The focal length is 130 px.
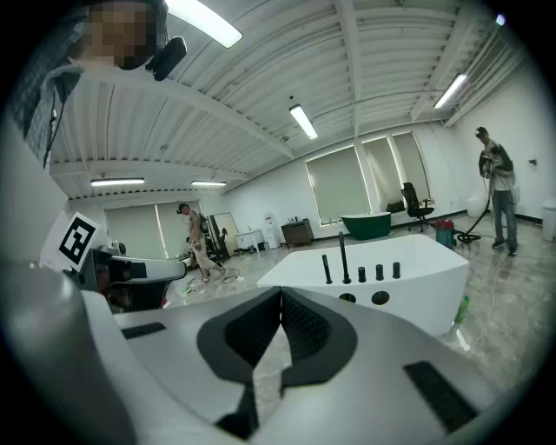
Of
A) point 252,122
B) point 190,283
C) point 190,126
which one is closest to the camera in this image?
point 190,126

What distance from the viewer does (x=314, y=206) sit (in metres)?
4.02

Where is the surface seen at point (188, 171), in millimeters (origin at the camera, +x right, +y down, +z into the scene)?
(-2384, -1259, 2857)

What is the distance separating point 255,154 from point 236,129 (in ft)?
4.10

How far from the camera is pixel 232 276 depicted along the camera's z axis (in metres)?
2.74

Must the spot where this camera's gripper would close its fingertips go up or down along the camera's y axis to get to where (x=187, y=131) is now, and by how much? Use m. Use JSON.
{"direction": "up", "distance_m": 1.599}

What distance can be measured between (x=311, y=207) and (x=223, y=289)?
10.696 feet

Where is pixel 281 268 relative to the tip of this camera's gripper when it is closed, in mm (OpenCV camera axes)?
(20, 416, 1115)

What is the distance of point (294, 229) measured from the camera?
3.86 m

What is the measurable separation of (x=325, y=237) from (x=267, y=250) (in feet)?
6.54

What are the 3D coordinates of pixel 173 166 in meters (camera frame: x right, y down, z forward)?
(-2.532, -1.276, 2.456)

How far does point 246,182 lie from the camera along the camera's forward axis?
4.99 m

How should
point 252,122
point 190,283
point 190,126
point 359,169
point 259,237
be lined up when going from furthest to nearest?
point 259,237
point 359,169
point 190,283
point 252,122
point 190,126

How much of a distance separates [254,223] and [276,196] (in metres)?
1.41

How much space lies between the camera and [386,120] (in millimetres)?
2373

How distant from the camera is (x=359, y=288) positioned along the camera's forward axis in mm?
662

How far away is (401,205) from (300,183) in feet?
10.09

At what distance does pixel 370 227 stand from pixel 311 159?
8.591ft

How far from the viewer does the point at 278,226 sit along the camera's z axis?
15.211ft

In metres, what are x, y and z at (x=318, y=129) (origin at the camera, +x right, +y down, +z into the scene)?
(0.929, -2.250, 2.781)

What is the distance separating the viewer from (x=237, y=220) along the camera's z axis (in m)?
5.48

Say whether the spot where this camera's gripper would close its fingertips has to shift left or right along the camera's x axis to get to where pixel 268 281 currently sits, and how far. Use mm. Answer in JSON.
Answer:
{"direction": "left", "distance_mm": 97}

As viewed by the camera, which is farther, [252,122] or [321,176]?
[321,176]

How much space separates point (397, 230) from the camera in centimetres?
267.2

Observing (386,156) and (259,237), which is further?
(259,237)

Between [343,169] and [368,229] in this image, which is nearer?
[368,229]

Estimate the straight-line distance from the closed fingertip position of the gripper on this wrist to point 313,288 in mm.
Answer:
830
